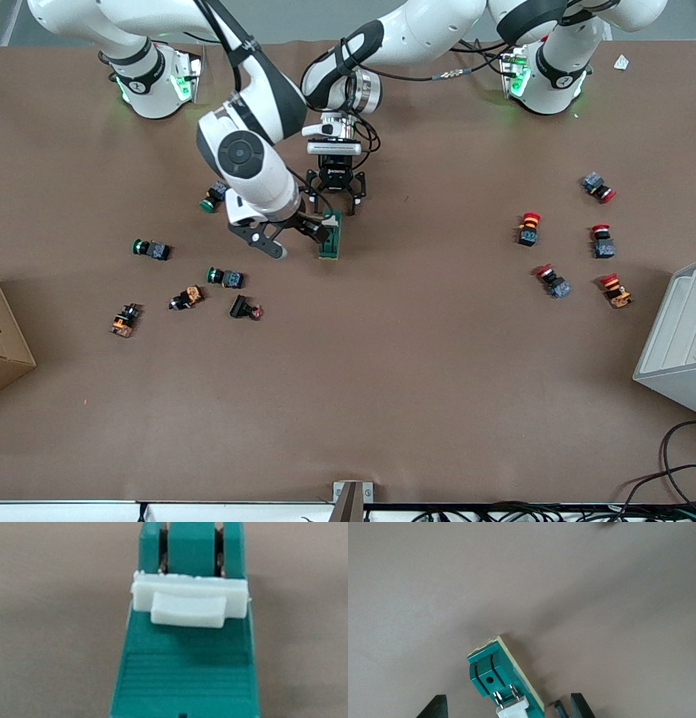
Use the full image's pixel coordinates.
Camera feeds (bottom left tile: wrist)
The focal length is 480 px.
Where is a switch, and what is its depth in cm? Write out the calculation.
Pixel: (188, 648)
Edges: (123, 645), (253, 645)
Size in pixels = 253 - 123 = 130 px
Physical size ≈ 4.2 cm
Depth = focal length · physical size / size in pixels = 480 · 4.2 / 130 = 15.5 cm
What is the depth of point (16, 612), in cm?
22.2
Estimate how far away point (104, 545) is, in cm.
27.5
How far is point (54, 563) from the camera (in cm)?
25.9
